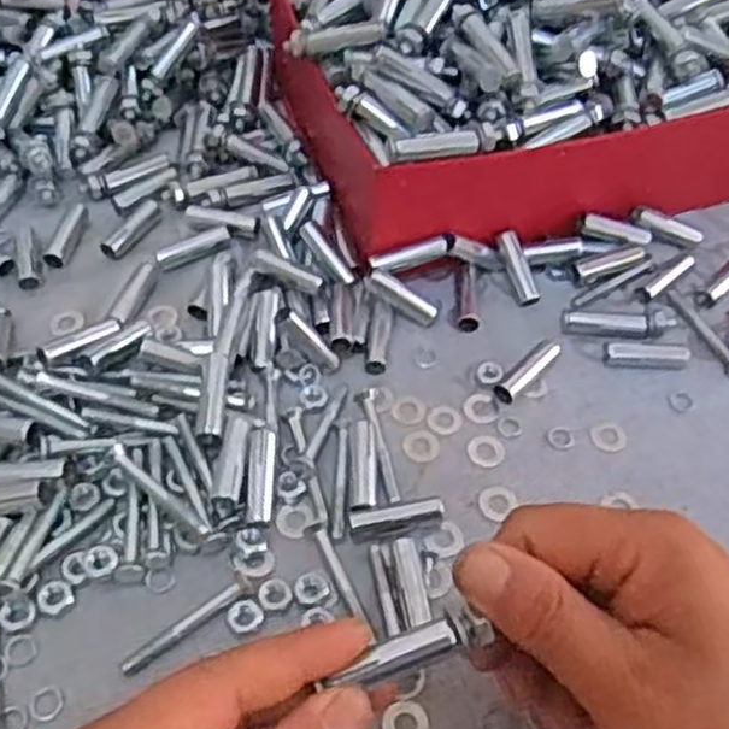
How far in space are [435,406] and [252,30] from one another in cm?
27.9

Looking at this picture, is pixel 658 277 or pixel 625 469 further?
pixel 658 277

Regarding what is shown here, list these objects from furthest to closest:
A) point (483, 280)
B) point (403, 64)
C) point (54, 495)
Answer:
point (483, 280), point (403, 64), point (54, 495)

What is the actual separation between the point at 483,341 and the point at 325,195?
0.117m

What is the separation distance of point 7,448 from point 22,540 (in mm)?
54

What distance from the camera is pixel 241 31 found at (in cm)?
56.3

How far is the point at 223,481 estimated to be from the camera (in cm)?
38.7

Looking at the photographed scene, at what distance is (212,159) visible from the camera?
52.5cm

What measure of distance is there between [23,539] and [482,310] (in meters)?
0.239

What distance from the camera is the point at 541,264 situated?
1.618ft

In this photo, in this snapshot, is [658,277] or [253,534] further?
[658,277]

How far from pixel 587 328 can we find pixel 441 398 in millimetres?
86

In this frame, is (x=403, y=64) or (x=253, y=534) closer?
(x=253, y=534)

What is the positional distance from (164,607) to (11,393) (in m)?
0.122

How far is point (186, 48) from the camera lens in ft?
1.774

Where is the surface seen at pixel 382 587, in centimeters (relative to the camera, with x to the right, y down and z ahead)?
(0.7, 8.8, 37.5)

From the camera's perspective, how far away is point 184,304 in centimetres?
46.9

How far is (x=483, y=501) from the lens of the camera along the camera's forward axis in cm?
40.5

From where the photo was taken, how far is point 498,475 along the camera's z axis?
41.2 cm

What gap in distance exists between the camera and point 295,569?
379mm

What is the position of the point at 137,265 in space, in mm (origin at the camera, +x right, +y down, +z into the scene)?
(-117, -51, 479)

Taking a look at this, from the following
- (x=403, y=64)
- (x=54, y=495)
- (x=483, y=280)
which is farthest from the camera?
(x=483, y=280)

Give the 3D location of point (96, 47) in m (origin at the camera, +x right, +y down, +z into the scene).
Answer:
(-0.158, -0.187, 0.536)
